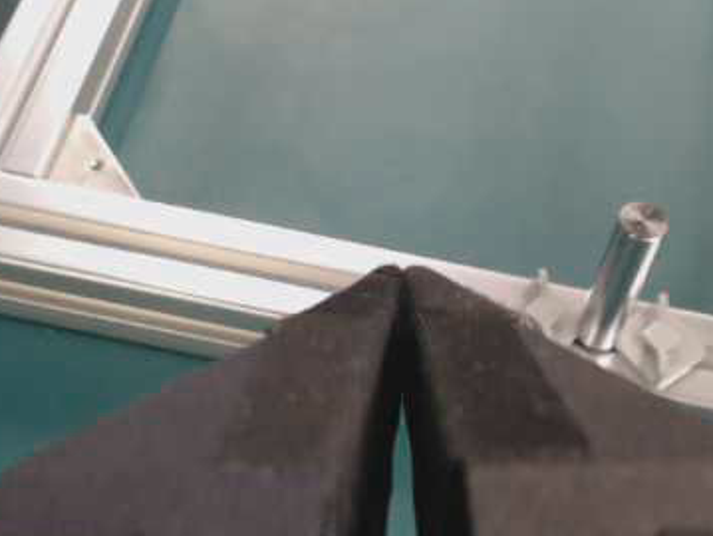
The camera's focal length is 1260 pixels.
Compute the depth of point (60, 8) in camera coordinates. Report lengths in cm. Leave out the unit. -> 40
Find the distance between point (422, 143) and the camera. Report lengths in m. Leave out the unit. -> 0.41
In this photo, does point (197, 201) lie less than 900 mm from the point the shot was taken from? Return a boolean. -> True
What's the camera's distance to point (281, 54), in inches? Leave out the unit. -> 17
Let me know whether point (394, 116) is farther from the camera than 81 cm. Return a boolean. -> False
